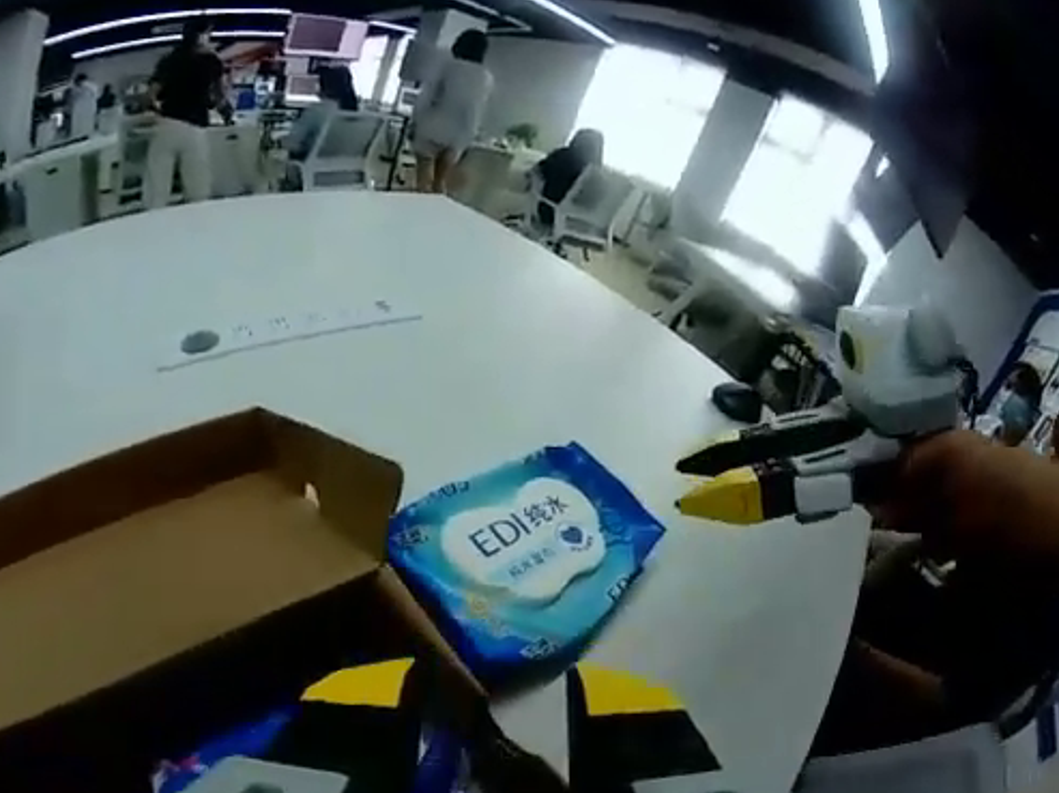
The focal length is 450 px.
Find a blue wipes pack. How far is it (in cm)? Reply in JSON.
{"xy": [525, 553], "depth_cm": 25.2}
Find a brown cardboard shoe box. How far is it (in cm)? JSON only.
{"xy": [157, 594], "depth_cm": 14.0}
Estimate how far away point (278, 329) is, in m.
0.403
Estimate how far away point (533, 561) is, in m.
0.248
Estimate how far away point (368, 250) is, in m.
0.611
